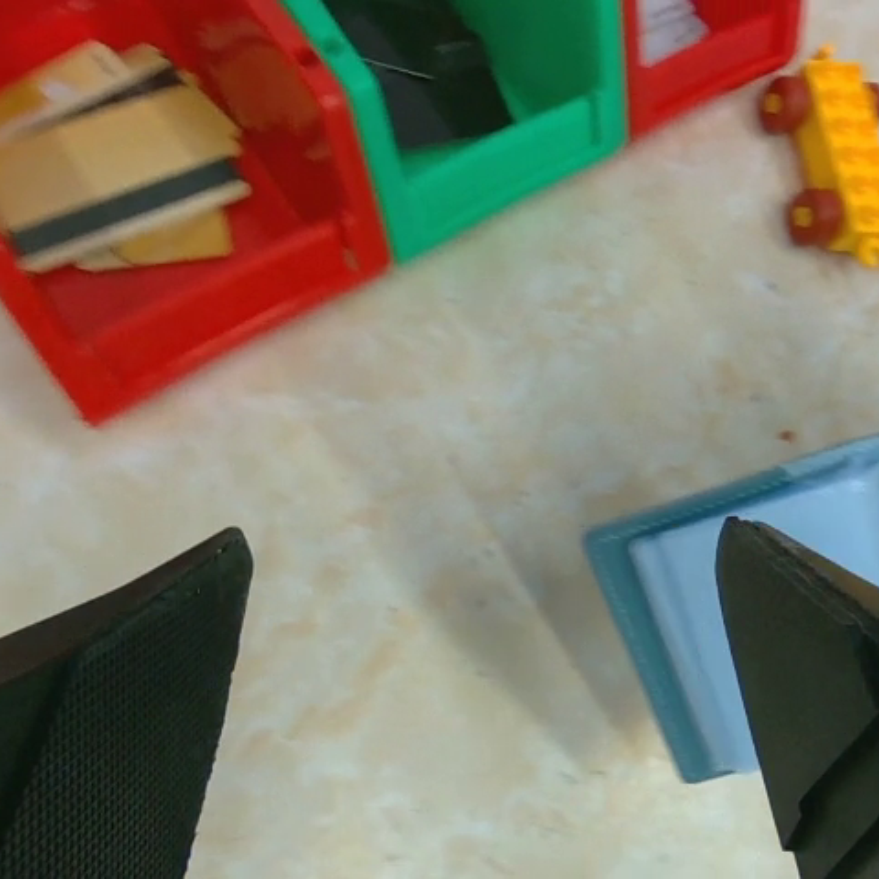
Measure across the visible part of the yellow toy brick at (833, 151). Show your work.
Real span ≈ 10.7 cm
Edge pixels: (807, 63), (869, 266)
Apparent span = √((869 − 807)² + (266 − 63)²) = 212 px
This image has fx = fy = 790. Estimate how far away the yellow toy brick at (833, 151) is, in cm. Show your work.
Depth = focal length × real span / apparent span = 790 × 10.7 / 212 = 39.9 cm
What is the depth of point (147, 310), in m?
0.25
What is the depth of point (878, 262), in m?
0.38
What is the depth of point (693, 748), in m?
0.24
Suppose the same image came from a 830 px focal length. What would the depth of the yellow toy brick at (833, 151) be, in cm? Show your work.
Depth = focal length × real span / apparent span = 830 × 10.7 / 212 = 41.9 cm
